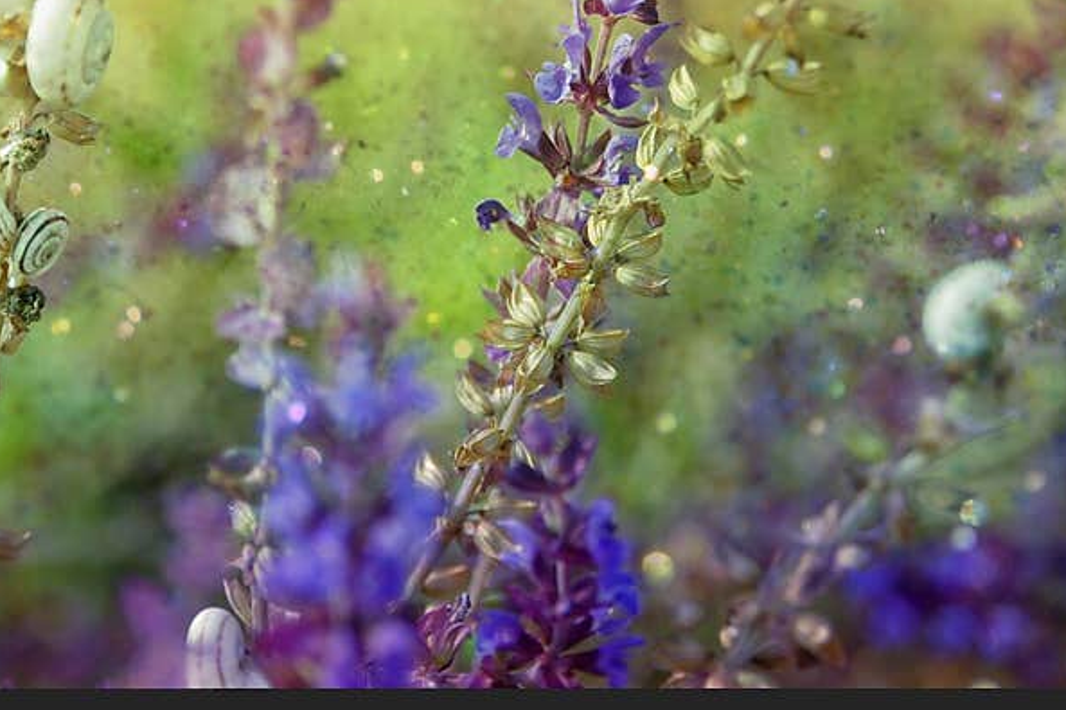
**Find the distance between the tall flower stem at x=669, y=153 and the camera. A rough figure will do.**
0.26 m.

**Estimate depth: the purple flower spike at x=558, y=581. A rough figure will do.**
0.28 m.

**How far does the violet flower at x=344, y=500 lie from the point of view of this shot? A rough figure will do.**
0.29 m.

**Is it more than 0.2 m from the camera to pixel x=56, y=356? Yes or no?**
Yes.

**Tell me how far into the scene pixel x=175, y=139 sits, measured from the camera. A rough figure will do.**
0.35 m.

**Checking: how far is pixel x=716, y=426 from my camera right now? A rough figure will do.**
0.35 m.

